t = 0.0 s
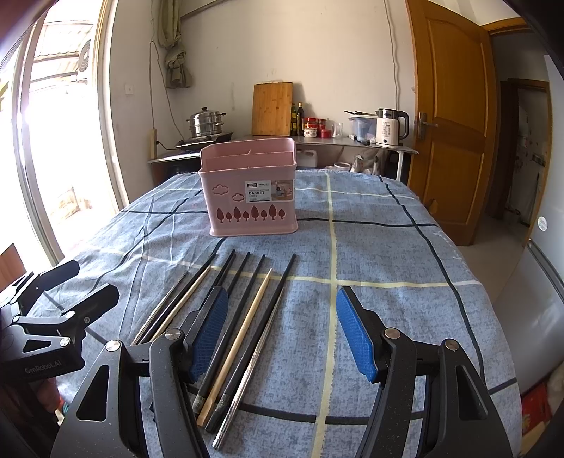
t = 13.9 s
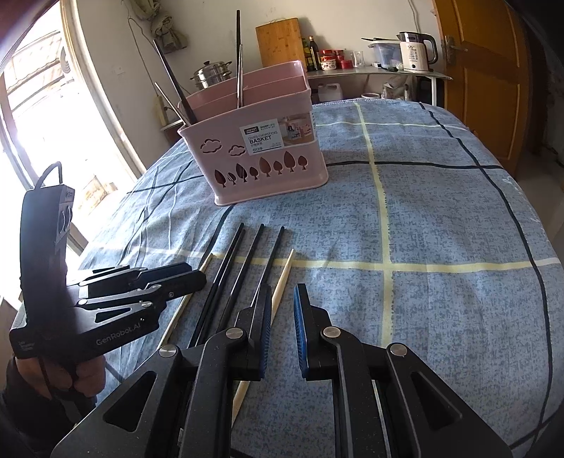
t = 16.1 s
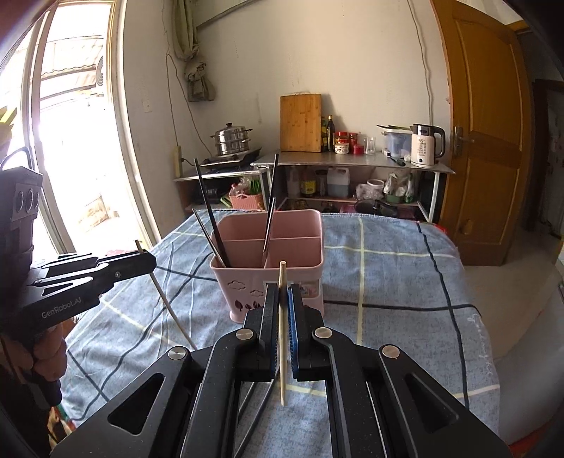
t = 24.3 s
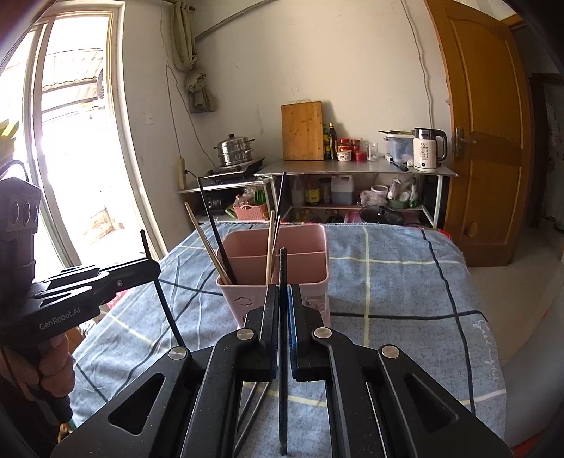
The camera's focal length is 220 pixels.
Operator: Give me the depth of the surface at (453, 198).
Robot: The surface at (453, 198) sits 39.9 in from the camera.
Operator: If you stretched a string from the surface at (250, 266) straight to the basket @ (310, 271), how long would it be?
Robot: The direct distance between the surface at (250, 266) and the basket @ (310, 271) works out to 3.3 in.
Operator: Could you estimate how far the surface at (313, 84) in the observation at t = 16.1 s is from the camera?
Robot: From the lens, the surface at (313, 84) in the observation at t = 16.1 s is about 49.3 in away.
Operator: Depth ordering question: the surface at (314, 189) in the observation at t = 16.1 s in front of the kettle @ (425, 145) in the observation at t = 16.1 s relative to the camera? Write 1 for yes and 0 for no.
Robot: 0
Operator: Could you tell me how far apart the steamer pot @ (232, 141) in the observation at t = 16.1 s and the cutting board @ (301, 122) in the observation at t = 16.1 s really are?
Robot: The 3D distance between the steamer pot @ (232, 141) in the observation at t = 16.1 s and the cutting board @ (301, 122) in the observation at t = 16.1 s comes to 19.6 in.
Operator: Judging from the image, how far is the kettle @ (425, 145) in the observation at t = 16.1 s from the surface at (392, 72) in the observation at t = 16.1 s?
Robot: The distance of the kettle @ (425, 145) in the observation at t = 16.1 s from the surface at (392, 72) in the observation at t = 16.1 s is about 26.2 in.
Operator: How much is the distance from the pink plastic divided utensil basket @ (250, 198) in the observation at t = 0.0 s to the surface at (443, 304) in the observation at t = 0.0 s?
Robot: The Euclidean distance from the pink plastic divided utensil basket @ (250, 198) in the observation at t = 0.0 s to the surface at (443, 304) in the observation at t = 0.0 s measures 11.6 in.
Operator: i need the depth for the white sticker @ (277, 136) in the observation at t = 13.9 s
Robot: The depth of the white sticker @ (277, 136) in the observation at t = 13.9 s is 7.8 in.
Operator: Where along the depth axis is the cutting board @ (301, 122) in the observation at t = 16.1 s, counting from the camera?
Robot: Seen from the camera, the cutting board @ (301, 122) in the observation at t = 16.1 s lies at a depth of 54.3 in.
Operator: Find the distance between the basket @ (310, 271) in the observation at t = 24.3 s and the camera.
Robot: The estimated depth of the basket @ (310, 271) in the observation at t = 24.3 s from the camera is 11.4 in.
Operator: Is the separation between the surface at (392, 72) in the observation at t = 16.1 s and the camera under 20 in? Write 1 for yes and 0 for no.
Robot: 0
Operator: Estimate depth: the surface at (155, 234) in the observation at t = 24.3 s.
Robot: The depth of the surface at (155, 234) in the observation at t = 24.3 s is 54.0 in.
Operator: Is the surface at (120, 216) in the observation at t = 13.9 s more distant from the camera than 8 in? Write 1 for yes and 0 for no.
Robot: 1
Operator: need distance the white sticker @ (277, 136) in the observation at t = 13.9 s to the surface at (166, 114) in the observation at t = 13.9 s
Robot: The surface at (166, 114) in the observation at t = 13.9 s lies at a distance from the white sticker @ (277, 136) in the observation at t = 13.9 s of about 58.7 in.
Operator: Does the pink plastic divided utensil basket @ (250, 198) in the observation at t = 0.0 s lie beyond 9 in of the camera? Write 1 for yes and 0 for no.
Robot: 1
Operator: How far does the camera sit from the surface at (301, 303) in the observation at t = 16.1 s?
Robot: The camera sees the surface at (301, 303) in the observation at t = 16.1 s at a depth of 3.9 in.
